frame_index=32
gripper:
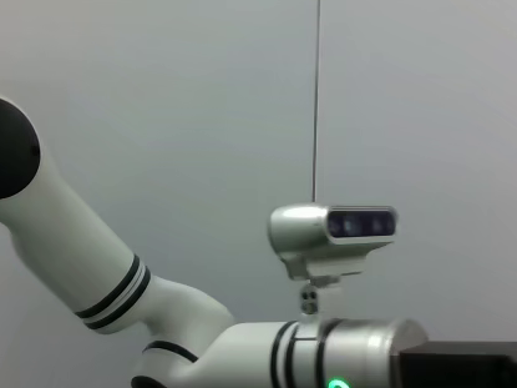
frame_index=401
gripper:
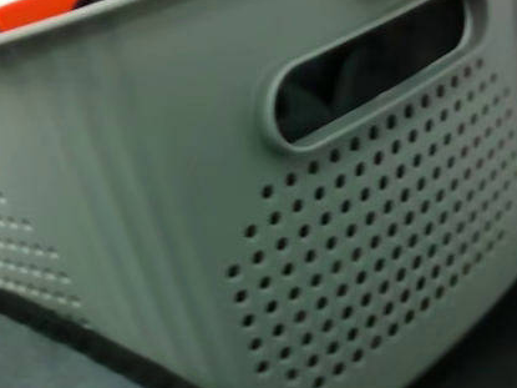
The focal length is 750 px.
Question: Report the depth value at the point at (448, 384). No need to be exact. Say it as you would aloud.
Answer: Thirty-five centimetres.

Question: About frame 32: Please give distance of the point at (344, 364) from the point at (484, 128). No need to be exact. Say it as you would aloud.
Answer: Forty-four centimetres.

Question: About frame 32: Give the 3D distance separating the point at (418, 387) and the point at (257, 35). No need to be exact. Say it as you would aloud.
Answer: Forty-five centimetres.

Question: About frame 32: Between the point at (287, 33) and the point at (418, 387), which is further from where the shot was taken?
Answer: The point at (287, 33).

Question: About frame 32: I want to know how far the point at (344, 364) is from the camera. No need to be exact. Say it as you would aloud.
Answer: Forty-three centimetres.

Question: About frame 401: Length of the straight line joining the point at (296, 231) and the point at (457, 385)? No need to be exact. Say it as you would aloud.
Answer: Thirteen centimetres.

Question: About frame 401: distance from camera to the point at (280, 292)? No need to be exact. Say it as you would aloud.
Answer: Twenty-eight centimetres.

